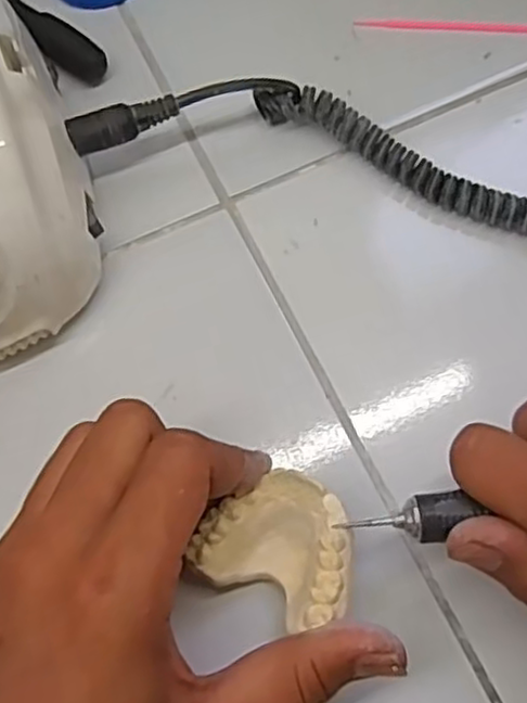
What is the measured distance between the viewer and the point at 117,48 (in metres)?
0.35

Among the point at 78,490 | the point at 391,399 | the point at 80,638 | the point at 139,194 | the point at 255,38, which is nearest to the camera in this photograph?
the point at 80,638

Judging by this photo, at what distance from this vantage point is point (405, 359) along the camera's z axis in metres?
0.30

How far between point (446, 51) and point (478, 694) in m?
0.28

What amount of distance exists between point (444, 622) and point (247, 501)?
0.08 metres

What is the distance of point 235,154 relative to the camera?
0.33 m

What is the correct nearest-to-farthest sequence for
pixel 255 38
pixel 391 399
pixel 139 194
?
pixel 391 399 → pixel 139 194 → pixel 255 38

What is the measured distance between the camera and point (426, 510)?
244 millimetres

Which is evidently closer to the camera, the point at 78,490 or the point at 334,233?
the point at 78,490

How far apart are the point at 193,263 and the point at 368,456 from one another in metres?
0.11

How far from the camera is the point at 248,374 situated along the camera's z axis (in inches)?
11.82

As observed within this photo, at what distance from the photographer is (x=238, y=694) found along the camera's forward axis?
22.3cm

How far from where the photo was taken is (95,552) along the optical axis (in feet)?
0.69

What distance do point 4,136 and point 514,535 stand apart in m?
0.21

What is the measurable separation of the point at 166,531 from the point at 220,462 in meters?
0.03

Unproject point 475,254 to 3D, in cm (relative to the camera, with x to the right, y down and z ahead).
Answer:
(9.3, -4.3, 31.4)

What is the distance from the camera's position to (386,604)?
270mm

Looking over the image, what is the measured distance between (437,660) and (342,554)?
58 millimetres

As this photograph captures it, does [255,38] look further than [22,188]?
Yes

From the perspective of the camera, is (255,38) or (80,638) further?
(255,38)

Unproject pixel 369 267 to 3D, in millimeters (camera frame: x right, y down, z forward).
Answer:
(46, -37, 314)

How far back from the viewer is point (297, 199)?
0.33 m

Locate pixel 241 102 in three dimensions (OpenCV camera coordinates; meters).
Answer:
(-0.010, -0.116, 0.337)
